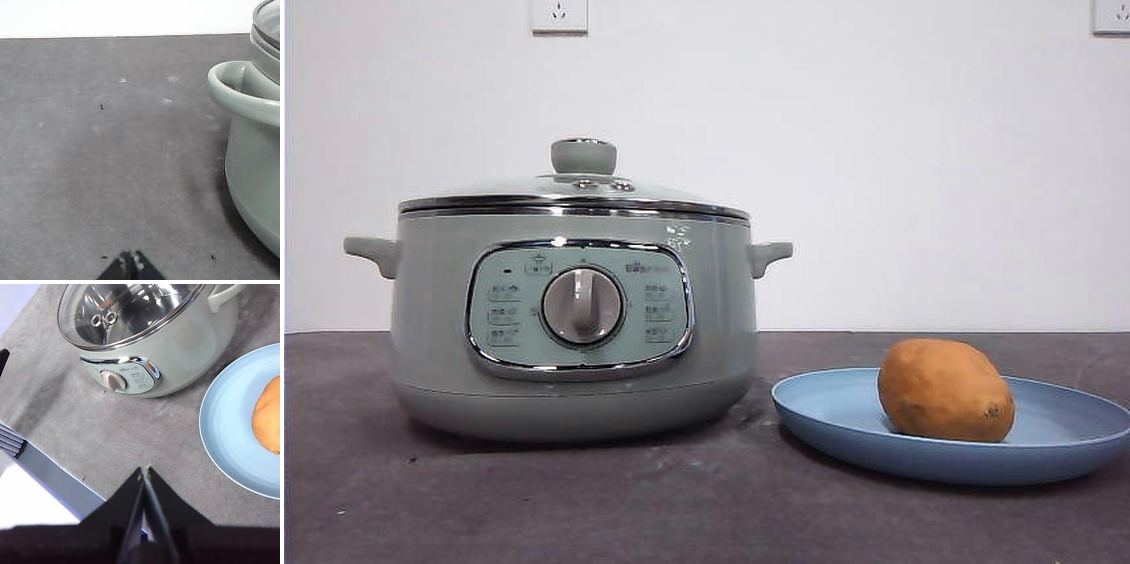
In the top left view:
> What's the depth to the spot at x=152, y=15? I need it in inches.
29.9 in.
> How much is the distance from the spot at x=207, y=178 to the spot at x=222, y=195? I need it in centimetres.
2.6 cm.
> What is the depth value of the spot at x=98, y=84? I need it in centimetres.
57.9 cm.
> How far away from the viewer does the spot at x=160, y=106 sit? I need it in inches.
20.4 in.
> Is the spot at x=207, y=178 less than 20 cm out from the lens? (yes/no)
No.
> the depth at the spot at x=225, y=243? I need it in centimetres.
31.2 cm.
